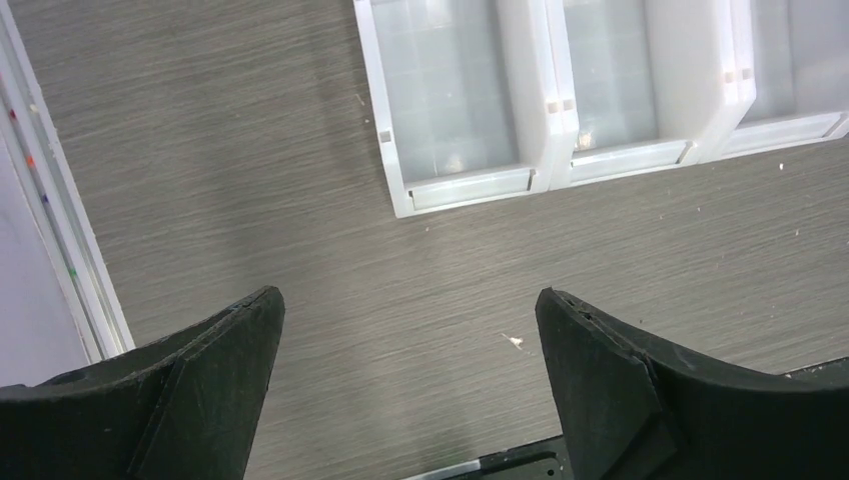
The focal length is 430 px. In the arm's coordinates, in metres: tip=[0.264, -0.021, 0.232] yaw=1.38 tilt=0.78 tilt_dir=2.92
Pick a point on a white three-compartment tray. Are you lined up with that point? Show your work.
White three-compartment tray: at (541, 95)
Where the gripper would land, going straight down: (409, 239)
Offset right in the image ≈ 0.086 m
Offset up in the image ≈ 0.102 m
Image right, in the arm's axes = (cos(yaw), sin(yaw)) = (cos(1.38), sin(1.38)) = (0.190, 0.982)
Image up, in the arm's axes = (-sin(yaw), cos(yaw)) = (-0.982, 0.190)
Move = offset right × image right + offset up × image up = 0.086 × (0.190, 0.982) + 0.102 × (-0.982, 0.190) = (-0.084, 0.104) m
New position = tip + move = (0.264, -0.021) + (-0.084, 0.104) = (0.180, 0.083) m
Distance to move = √((-0.084)² + 0.104²) = 0.134 m
Lined up (within 0.02 m)? 0.134 ≥ 0.02, so no
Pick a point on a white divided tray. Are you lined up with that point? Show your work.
White divided tray: at (797, 115)
Where the gripper would land, going straight down: (409, 239)
Offset right in the image ≈ 0.306 m
Offset up in the image ≈ 0.101 m
Image right, in the arm's axes = (cos(yaw), sin(yaw)) = (cos(1.38), sin(1.38)) = (0.190, 0.982)
Image up, in the arm's axes = (-sin(yaw), cos(yaw)) = (-0.982, 0.190)
Move = offset right × image right + offset up × image up = 0.306 × (0.190, 0.982) + 0.101 × (-0.982, 0.190) = (-0.041, 0.320) m
New position = tip + move = (0.264, -0.021) + (-0.041, 0.320) = (0.223, 0.299) m
Distance to move = √((-0.041)² + 0.320²) = 0.323 m
Lined up (within 0.02 m)? 0.323 ≥ 0.02, so no
